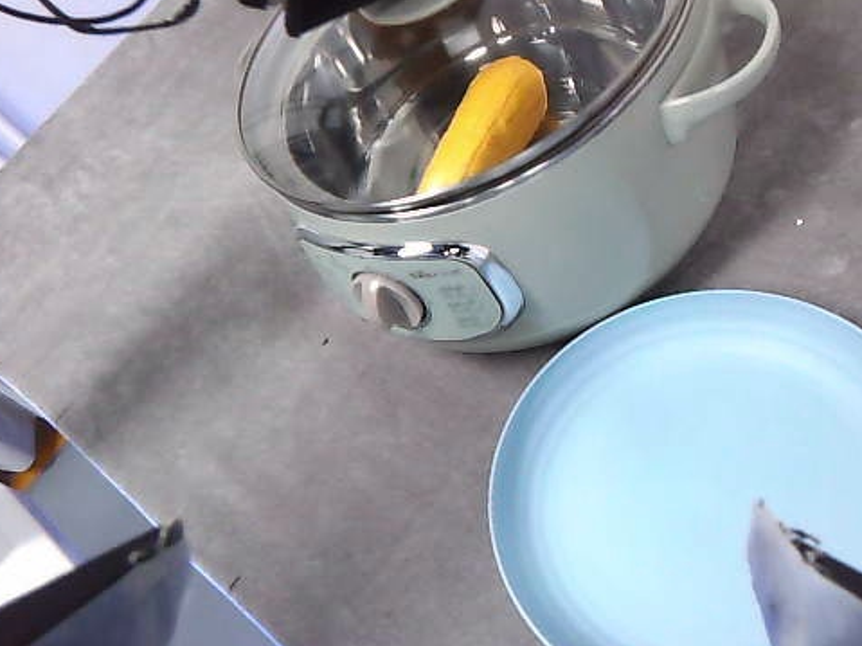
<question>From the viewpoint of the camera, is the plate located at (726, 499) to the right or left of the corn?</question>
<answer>right</answer>
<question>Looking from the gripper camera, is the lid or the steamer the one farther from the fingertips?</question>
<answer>lid</answer>
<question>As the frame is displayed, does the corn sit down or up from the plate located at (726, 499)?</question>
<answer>up</answer>
